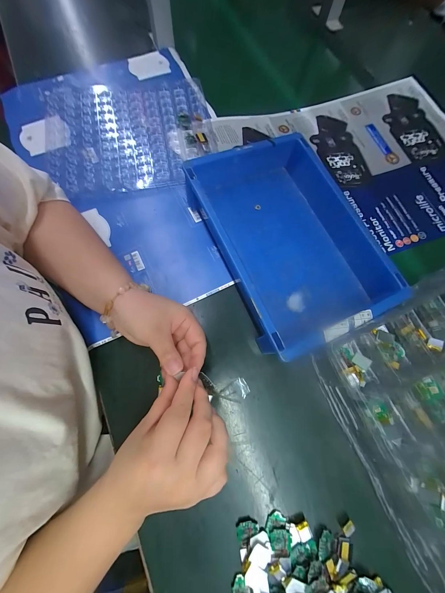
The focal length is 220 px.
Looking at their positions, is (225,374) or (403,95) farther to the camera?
(403,95)

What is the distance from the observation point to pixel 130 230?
13.97 inches

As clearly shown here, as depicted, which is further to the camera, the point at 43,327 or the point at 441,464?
the point at 441,464

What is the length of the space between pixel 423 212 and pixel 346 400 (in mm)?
406

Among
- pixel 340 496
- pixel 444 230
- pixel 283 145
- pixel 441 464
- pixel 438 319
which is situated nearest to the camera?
pixel 441 464

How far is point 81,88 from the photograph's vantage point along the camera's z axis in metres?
0.426

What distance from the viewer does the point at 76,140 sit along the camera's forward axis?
1.256 ft

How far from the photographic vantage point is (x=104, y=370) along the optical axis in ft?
0.965

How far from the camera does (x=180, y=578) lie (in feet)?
0.790

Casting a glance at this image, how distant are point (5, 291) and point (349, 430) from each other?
38.5 cm

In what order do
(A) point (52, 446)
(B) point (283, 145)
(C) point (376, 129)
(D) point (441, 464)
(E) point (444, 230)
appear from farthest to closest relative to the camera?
(C) point (376, 129) > (E) point (444, 230) > (B) point (283, 145) > (D) point (441, 464) > (A) point (52, 446)

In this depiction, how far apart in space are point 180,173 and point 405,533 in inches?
22.11

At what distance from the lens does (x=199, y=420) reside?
7.39 inches

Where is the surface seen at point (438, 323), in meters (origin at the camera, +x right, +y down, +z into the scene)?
(0.296, 0.037, 0.296)

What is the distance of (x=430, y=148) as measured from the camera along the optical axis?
456mm

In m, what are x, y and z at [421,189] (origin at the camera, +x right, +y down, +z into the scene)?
(0.397, -0.213, 0.431)

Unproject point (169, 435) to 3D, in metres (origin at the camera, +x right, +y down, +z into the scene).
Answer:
(-0.044, 0.115, 0.178)

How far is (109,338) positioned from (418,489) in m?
0.405

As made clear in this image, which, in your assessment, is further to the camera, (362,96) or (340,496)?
(362,96)

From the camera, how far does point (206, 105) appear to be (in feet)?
1.410

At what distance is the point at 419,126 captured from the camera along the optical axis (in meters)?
0.475

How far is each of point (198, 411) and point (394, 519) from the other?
0.267 meters

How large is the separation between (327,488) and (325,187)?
0.418 meters
